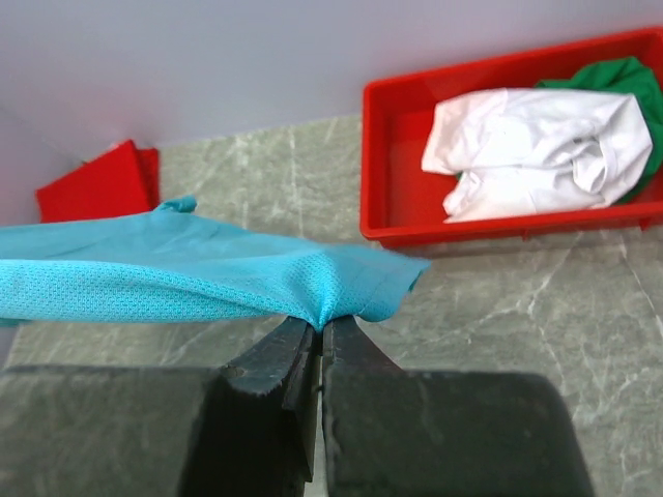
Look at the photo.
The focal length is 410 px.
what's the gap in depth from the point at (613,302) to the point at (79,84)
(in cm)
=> That's about 24.5 centimetres.
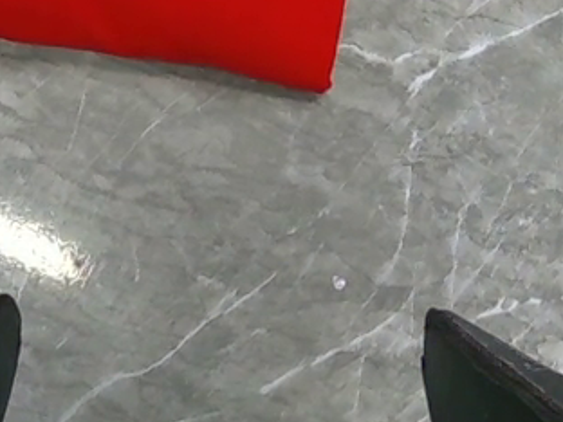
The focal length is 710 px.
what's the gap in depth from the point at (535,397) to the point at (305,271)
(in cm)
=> That's about 25.6 centimetres.
